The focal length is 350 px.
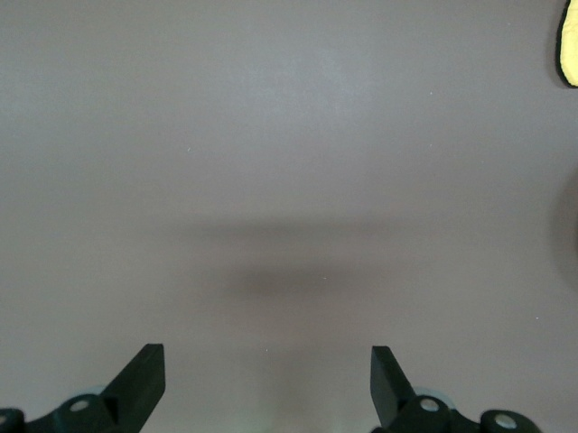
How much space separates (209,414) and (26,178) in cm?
51.0

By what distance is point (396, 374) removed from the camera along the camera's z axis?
0.123 metres

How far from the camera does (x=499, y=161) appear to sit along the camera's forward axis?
1.740 feet

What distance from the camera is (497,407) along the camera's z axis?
61.8cm

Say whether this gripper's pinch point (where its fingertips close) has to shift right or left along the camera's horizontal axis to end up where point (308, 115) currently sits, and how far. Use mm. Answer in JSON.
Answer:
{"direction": "right", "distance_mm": 35}

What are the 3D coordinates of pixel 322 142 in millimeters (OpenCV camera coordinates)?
(47, -117, 530)

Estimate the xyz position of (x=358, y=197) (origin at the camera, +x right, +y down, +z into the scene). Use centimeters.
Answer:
(10.3, -3.7, 54.7)

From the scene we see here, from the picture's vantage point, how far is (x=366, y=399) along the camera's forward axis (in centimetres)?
62.1

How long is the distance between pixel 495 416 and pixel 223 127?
50.0 centimetres

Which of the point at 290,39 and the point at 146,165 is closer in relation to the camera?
the point at 290,39

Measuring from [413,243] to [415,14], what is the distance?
0.335m

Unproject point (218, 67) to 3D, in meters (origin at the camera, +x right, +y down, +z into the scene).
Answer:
(-0.108, -0.225, 0.510)

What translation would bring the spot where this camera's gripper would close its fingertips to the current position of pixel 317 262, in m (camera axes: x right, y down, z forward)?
(0.052, 0.005, 0.406)

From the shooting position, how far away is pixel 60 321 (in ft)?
1.977

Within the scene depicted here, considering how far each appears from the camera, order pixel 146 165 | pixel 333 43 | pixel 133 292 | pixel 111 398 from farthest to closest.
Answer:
pixel 133 292 → pixel 146 165 → pixel 333 43 → pixel 111 398

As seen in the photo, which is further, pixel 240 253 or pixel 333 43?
pixel 240 253

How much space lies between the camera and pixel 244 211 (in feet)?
1.822

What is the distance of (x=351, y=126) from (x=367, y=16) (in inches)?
6.00

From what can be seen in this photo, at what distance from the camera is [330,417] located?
63.1 cm

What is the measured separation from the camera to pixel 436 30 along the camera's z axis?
1.616 feet

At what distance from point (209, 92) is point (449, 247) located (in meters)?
0.445

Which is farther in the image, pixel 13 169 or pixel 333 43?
pixel 13 169

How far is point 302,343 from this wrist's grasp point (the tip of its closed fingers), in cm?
46.3

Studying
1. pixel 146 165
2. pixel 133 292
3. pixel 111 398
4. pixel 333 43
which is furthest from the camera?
pixel 133 292

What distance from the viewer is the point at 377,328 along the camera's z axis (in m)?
0.593

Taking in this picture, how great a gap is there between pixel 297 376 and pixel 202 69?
52.7 centimetres

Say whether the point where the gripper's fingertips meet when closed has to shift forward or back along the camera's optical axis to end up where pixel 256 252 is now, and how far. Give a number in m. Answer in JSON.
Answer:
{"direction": "forward", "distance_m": 0.405}
